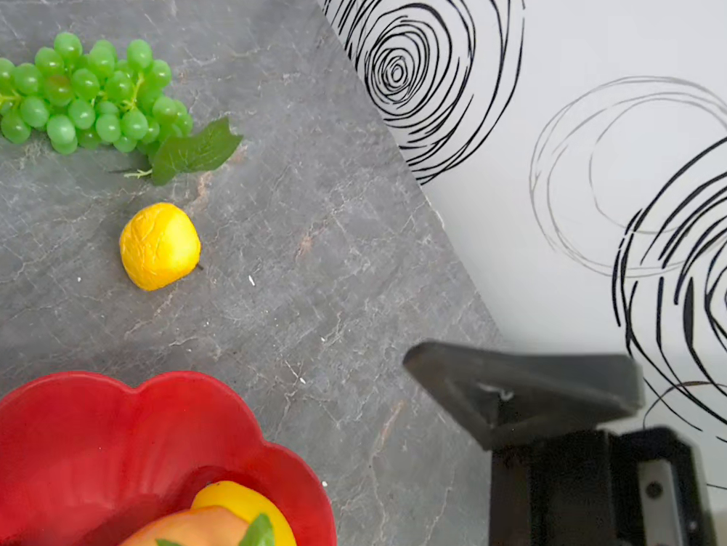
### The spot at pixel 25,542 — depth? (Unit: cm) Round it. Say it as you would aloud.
twenty-one centimetres

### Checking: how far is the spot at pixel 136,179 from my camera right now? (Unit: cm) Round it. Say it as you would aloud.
thirty-six centimetres

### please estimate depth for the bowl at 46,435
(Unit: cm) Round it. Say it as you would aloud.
twenty-one centimetres

